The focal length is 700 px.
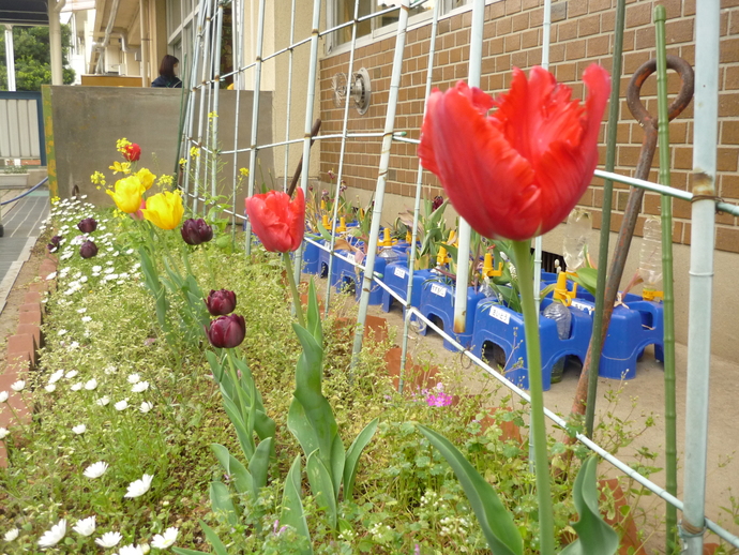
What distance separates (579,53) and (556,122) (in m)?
2.97

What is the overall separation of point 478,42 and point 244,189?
521 centimetres

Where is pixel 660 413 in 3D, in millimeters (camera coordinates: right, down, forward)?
(907, 423, 2193)

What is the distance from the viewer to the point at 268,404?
7.07 ft

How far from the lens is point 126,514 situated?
1.69 meters

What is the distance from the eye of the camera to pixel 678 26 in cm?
277

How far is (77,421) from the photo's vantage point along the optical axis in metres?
2.08

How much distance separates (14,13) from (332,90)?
11851 mm

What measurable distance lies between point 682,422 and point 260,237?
138 centimetres

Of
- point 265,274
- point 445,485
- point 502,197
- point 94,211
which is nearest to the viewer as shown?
point 502,197

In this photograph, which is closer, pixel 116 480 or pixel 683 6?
pixel 116 480

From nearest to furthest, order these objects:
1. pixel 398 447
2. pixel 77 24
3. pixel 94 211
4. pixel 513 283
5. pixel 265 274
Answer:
pixel 398 447
pixel 513 283
pixel 265 274
pixel 94 211
pixel 77 24

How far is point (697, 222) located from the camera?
0.87 m

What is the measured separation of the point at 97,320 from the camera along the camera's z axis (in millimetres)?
2848

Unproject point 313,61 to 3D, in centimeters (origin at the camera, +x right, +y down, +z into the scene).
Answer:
(-22, -85, 278)

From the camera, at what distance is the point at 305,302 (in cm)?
301

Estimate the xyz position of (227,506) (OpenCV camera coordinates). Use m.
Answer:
(-0.29, 0.48, 1.46)

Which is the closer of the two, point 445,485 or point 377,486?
point 445,485

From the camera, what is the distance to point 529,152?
0.63 metres

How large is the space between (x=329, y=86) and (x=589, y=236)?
12.2ft

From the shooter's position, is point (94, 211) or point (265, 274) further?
point (94, 211)

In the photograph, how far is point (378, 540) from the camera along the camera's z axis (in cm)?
119

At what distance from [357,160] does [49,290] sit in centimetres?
271
